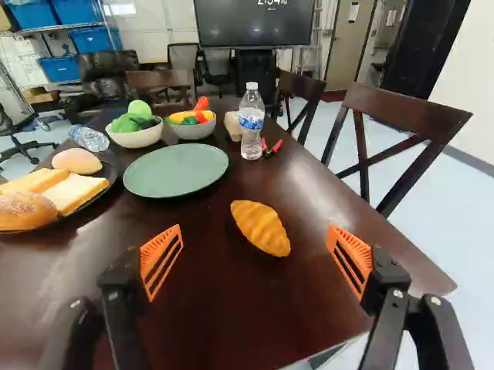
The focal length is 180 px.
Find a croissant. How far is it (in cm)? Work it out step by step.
Location: (261, 229)
Endpoints: (247, 200), (275, 256)
Apparent size = √((275 - 247)² + (256 - 200)²) = 63 px
True size ≈ 10.9 cm
Distance = focal length × true size / apparent size = 180 × 10.9 / 63 = 31.1 cm
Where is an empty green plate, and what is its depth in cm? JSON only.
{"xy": [177, 169], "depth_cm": 48.6}
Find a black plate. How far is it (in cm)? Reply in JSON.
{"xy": [113, 176], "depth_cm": 45.9}
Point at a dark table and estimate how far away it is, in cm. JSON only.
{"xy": [208, 301], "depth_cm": 24.0}
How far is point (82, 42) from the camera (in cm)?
226.7
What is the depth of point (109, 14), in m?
2.525
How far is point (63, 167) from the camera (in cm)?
43.9
